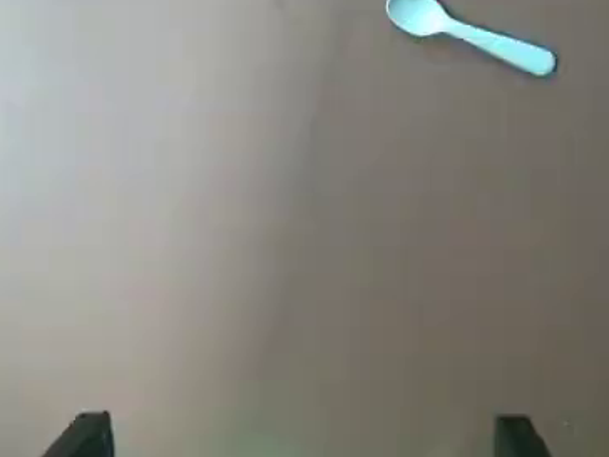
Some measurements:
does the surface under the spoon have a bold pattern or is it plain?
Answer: plain, no bold pattern
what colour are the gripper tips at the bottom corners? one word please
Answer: black
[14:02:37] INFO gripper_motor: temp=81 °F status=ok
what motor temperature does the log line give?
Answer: 81 °F
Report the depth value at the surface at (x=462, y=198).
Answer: Roughly 593 millimetres.
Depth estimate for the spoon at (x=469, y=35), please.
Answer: Its depth is about 545 millimetres.
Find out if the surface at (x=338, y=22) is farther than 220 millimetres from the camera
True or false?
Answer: true
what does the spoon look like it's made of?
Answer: it looks like it's made of plastic.
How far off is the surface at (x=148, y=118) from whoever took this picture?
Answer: The surface at (x=148, y=118) sits about 572 millimetres away.
